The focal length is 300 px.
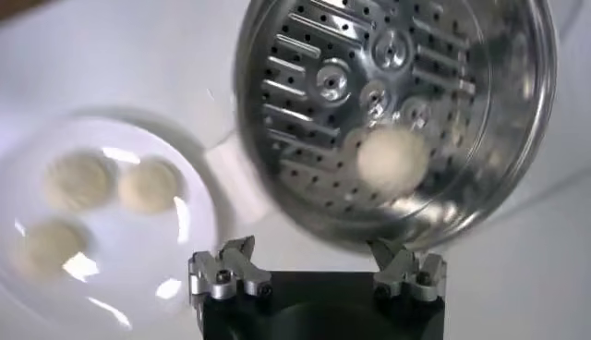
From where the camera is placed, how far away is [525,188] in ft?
1.838

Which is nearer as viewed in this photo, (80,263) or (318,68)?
(318,68)

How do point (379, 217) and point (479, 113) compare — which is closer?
point (379, 217)

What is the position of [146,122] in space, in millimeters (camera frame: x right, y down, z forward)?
(-223, -71, 439)

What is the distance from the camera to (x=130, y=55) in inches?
16.63

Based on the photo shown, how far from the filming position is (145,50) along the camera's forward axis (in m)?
0.425

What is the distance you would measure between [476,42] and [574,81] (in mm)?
366

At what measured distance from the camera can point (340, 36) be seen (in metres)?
0.320

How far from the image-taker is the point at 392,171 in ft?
1.070

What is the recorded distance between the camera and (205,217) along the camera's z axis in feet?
1.513

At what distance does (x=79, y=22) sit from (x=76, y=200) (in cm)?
24.7

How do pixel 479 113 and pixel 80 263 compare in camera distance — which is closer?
pixel 479 113

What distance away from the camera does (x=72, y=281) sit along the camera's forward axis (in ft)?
1.482

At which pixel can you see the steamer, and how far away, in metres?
(517, 149), 0.296 metres

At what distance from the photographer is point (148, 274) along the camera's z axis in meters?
0.469

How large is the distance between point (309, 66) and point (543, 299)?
670 millimetres

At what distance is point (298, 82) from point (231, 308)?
0.247 m

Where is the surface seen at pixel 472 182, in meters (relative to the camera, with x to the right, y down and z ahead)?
(0.181, 0.012, 0.314)
